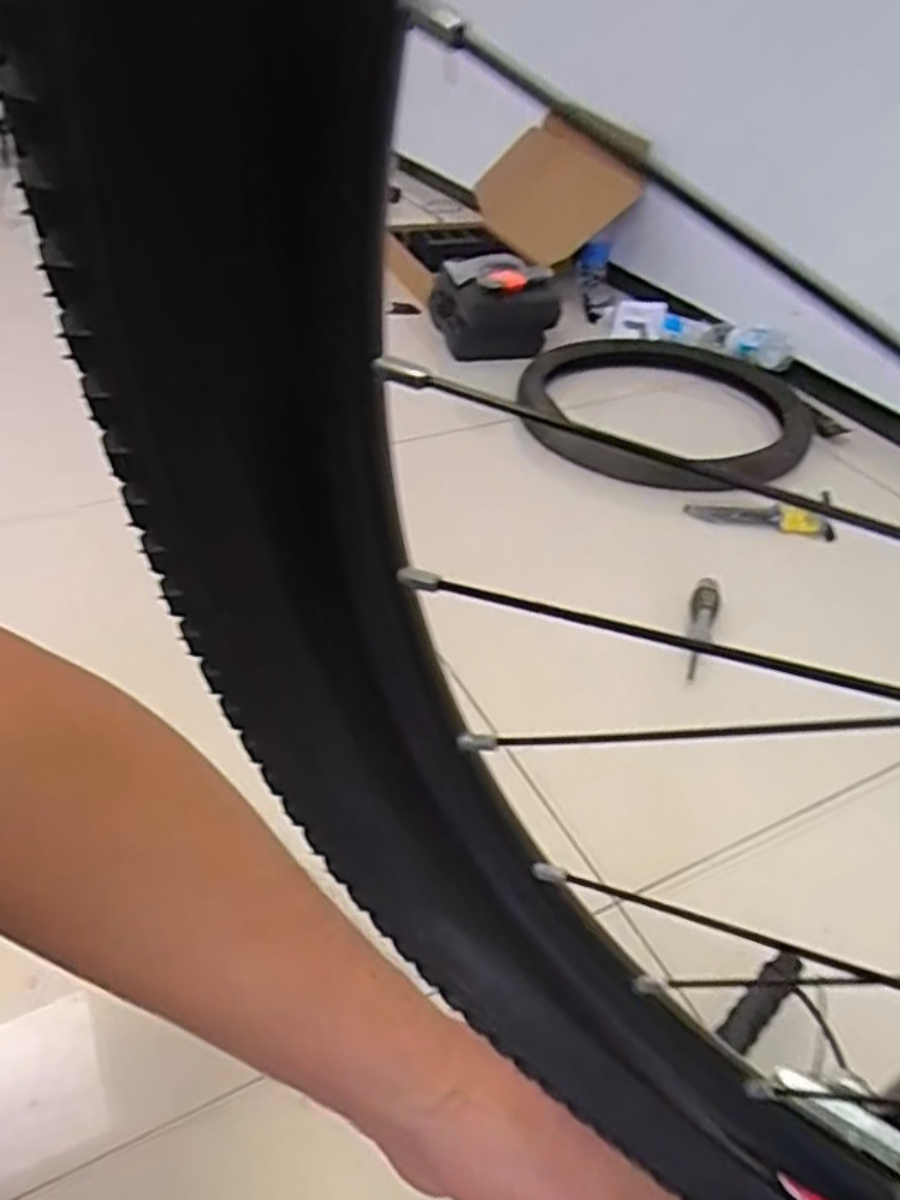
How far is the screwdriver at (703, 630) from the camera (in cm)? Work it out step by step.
Edge pixels: (711, 578), (688, 681)
True span across the line of sight: about 12.2 cm
Span in pixels = sqrt((711 - 688)^2 + (681 - 578)^2) = 106 px
Focal length: about 820 px
Depth = focal length * true span / span in pixels = 820 * 12.2 / 106 = 94.4 cm
